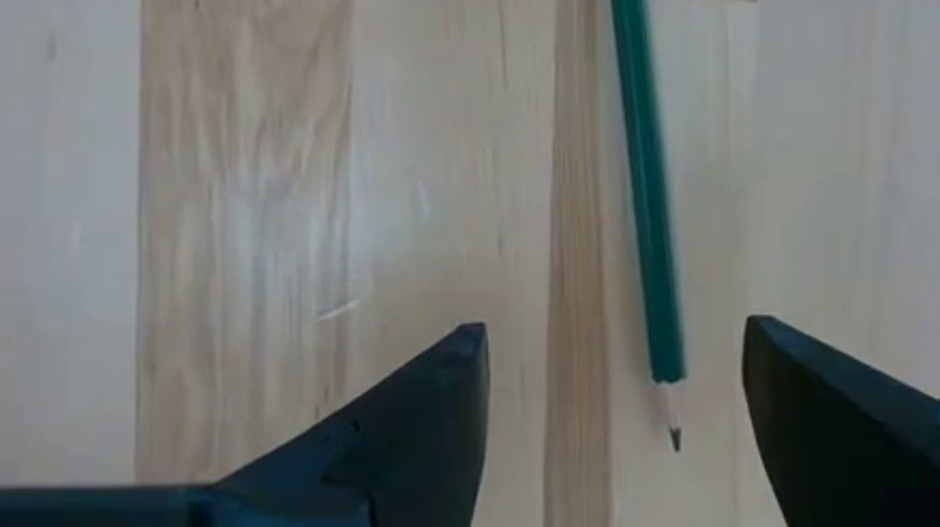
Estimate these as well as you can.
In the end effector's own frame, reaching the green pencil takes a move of 0.5 inches to the right, 0.2 inches up and 1.8 inches forward.
